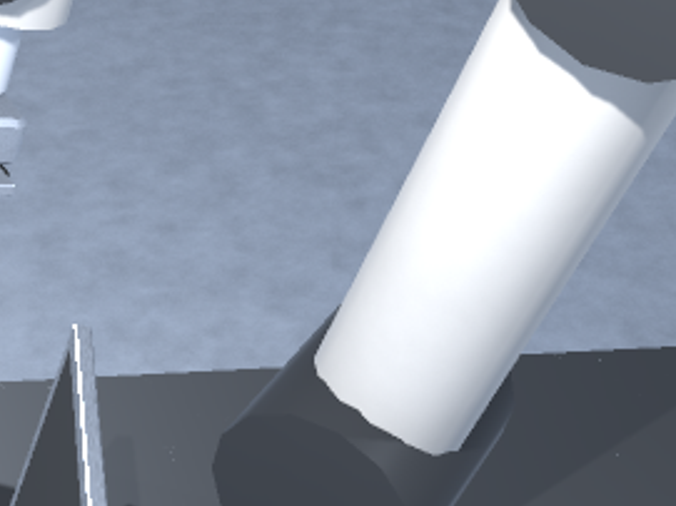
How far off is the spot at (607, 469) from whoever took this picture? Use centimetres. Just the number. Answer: 92.4
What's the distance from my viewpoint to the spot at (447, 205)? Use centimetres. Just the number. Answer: 61.5
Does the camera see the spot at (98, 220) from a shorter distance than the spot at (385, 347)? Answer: no
